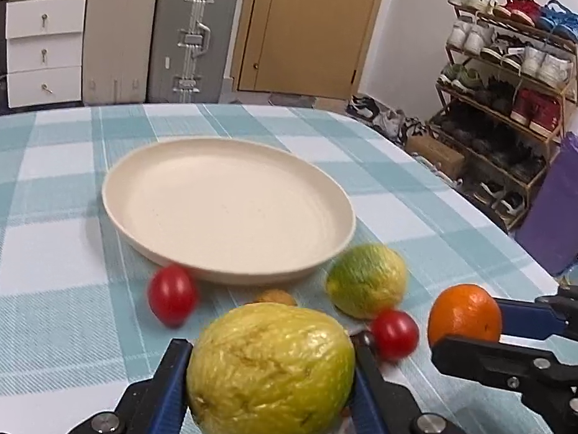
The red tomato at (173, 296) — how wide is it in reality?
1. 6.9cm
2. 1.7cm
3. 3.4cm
3
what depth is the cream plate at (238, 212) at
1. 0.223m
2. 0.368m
2
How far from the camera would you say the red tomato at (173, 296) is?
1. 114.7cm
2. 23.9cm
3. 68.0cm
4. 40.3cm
2
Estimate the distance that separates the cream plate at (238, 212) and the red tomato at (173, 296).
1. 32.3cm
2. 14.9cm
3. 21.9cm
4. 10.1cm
2
